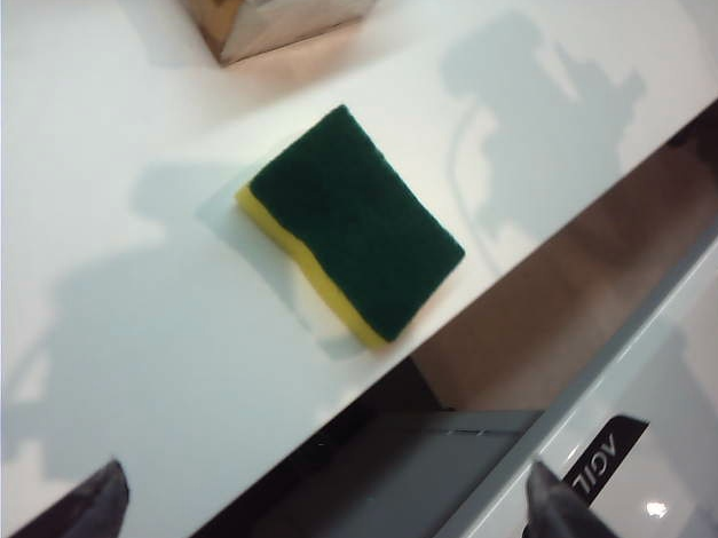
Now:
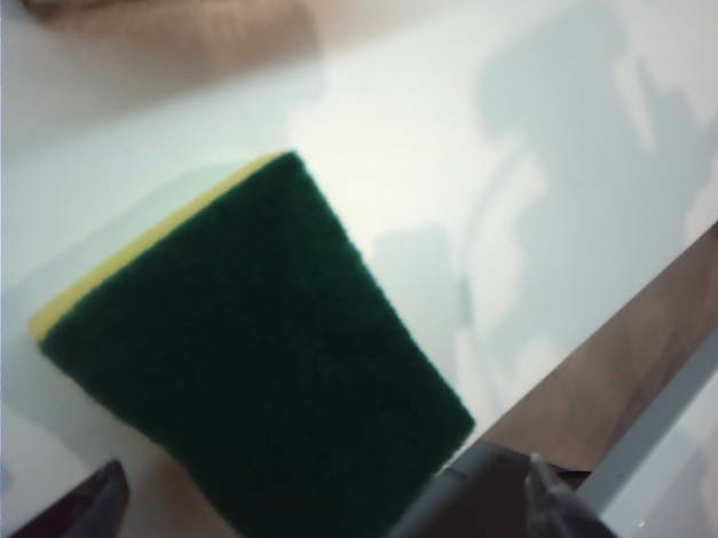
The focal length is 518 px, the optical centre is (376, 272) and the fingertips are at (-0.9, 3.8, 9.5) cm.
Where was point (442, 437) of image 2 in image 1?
[447, 258]
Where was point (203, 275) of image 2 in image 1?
[309, 161]
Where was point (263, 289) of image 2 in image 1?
[336, 168]
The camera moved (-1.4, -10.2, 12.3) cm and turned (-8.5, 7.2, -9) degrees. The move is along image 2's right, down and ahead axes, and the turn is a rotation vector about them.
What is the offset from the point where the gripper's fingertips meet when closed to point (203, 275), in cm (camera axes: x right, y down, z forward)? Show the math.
Match in image 1: (309, 161)
Lens distortion: small
Corrected for the turn = (309, 161) rotated by (8.5, -7.2, 9) degrees = (263, 59)
Shift in y = 59 − 275 = -216 px
Pixels from centre = 59 − 272 = -213 px
Depth = (focal length × move down − pixels from centre × move ahead) ÷ shift = (518 × (-10.2) − (-213) × 12.3) ÷ (-216) = (-5283.6 − (-2619.9)) ÷ (-216) = -2663.7 ÷ (-216) = 12.3 cm
Right of the camera = (x − centre x) × depth ÷ focal length = (203 − 376) × 12.3 ÷ 518 = -4.1 cm
Down from the camera = (y − centre y) × depth ÷ focal length = (275 − 272) × 12.3 ÷ 518 = 0.1 cm
Offset = (right, down, depth) − fingertips = (-4.1, 0.1, 12.3) − (-0.9, 3.8, 9.5) = (-3.2, -3.7, 2.8) cm
If I closed now, would that point be between the fingertips? no
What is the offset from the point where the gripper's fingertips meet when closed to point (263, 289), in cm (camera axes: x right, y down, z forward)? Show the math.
Match in image 1: (336, 168)
Lens distortion: small
Corrected for the turn = (336, 168) rotated by (8.5, -7.2, 9) degrees = (291, 72)
Shift in y = 72 − 289 = -217 px
Pixels from centre = 72 − 272 = -200 px
Depth = (focal length × move down − pixels from centre × move ahead) ÷ shift = (518 × (-10.2) − (-200) × 12.3) ÷ (-217) = (-5283.6 − (-2460)) ÷ (-217) = -2823.6 ÷ (-217) = 13.0 cm
Right of the camera = (x − centre x) × depth ÷ focal length = (263 − 376) × 13.0 ÷ 518 = -2.8 cm
Down from the camera = (y − centre y) × depth ÷ focal length = (289 − 272) × 13.0 ÷ 518 = 0.4 cm
Offset = (right, down, depth) − fingertips = (-2.8, 0.4, 13.0) − (-0.9, 3.8, 9.5) = (-1.9, -3.4, 3.5) cm
If I closed now, would that point be between the fingertips? no
